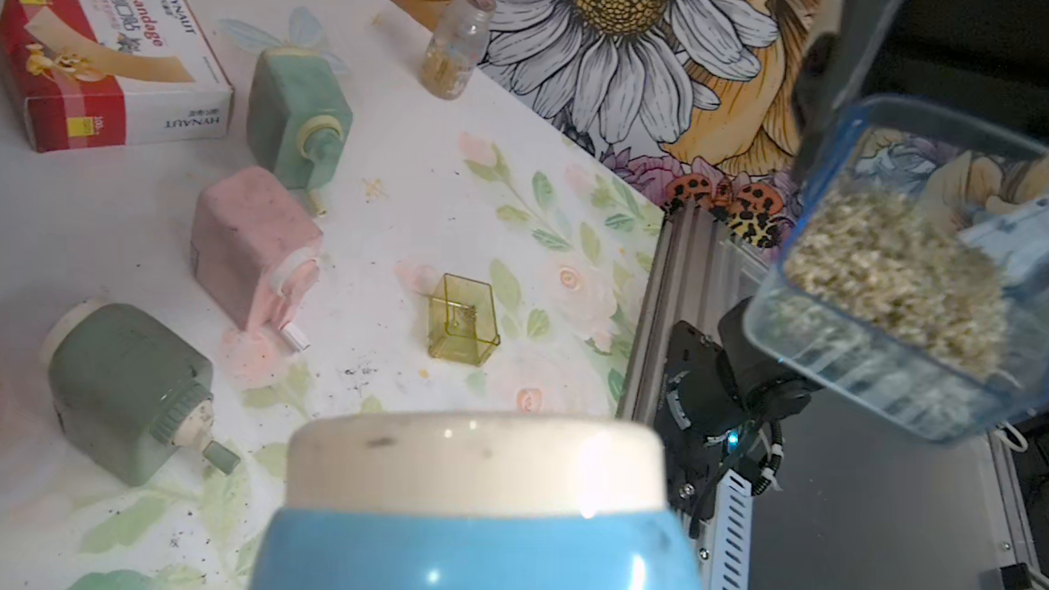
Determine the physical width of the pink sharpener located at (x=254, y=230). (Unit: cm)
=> Approximately 8.3 cm
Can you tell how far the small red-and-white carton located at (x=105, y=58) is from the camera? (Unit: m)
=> Approximately 0.418 m
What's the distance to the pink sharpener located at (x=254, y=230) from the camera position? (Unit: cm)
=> Approximately 36.7 cm
